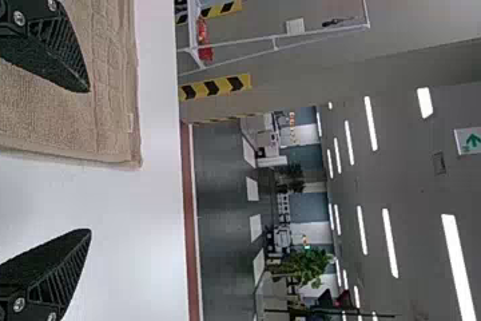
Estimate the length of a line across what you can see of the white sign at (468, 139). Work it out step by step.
True size: about 21.9 cm
Edge pixels: (468, 129), (468, 154)
Size in the image = 154 - 129 = 25 px
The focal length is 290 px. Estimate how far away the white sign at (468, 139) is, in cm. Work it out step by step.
Depth = focal length * true size / size in the image = 290 * 21.9 / 25 = 254.0 cm
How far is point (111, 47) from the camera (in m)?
0.397
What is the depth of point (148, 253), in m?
0.451
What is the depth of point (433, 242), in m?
3.719
